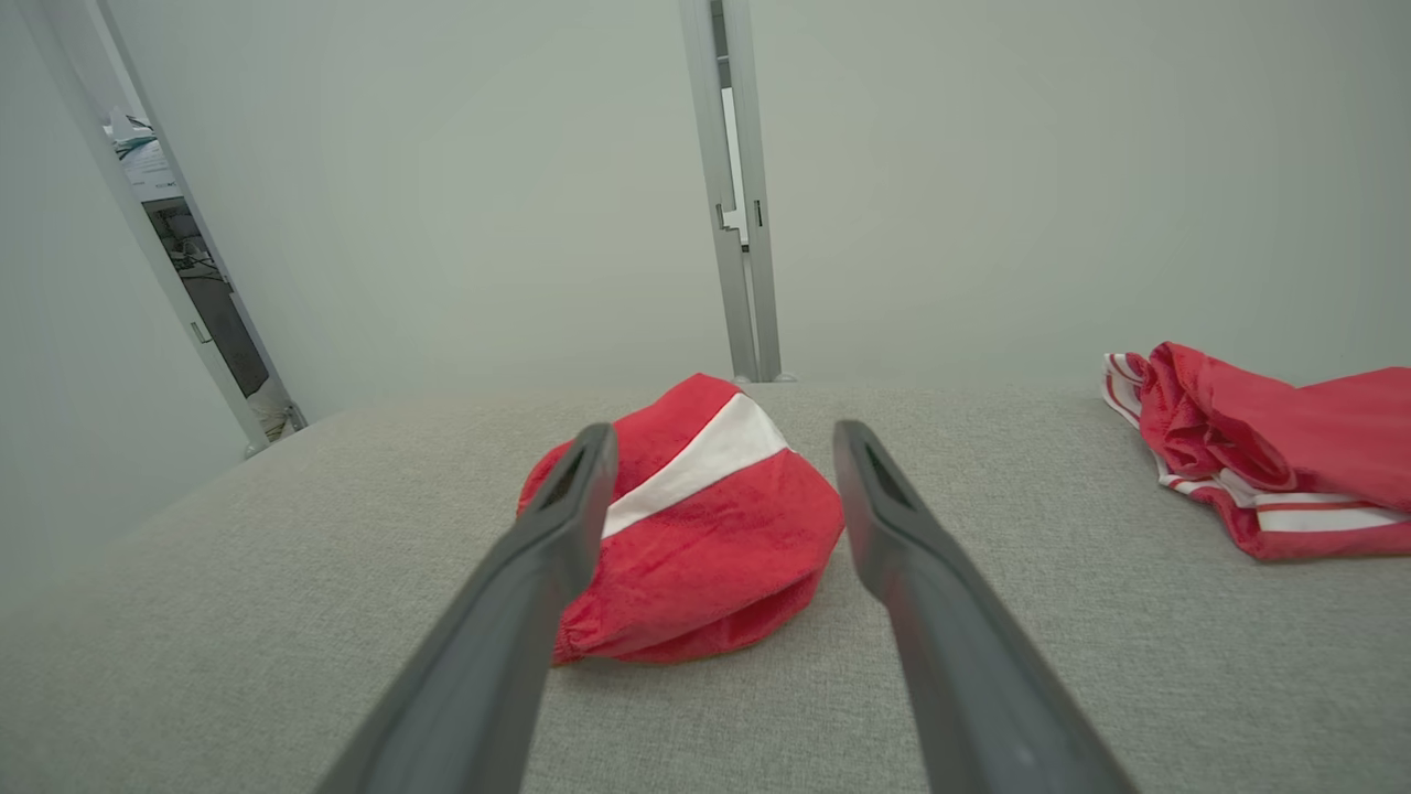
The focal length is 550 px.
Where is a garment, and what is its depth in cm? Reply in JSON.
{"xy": [707, 528], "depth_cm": 23.9}
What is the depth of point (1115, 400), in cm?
39.9
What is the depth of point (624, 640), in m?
0.228
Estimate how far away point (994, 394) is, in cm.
44.0
